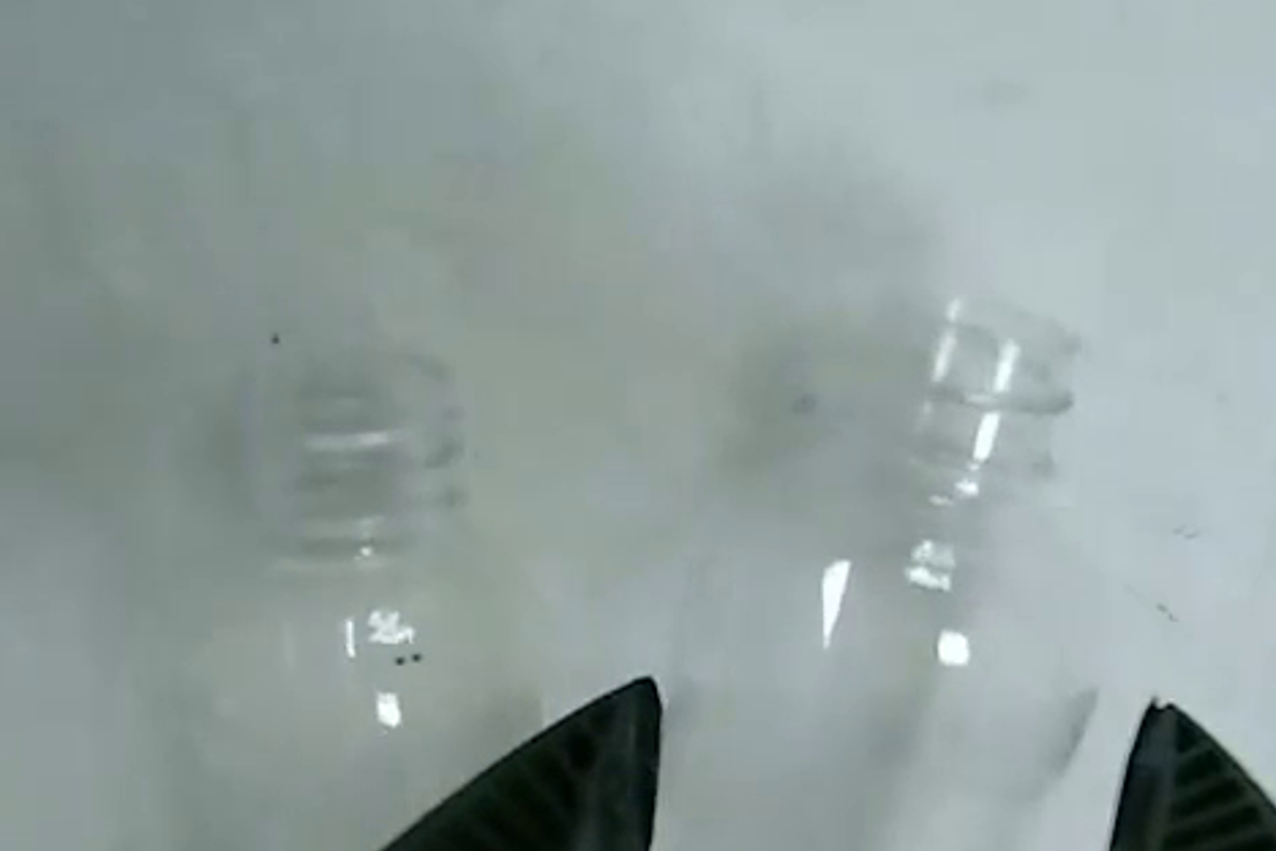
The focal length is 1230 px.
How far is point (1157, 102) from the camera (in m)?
0.125
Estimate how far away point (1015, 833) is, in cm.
15.6
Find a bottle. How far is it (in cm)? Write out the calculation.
Pixel: (358, 675)
Edges: (181, 670), (535, 670)
Apparent span = 535 - 181 = 354 px
True span: about 4.2 cm
Distance from the camera = focal length * true span / apparent span = 1230 * 4.2 / 354 = 14.6 cm
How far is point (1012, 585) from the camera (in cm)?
14.4
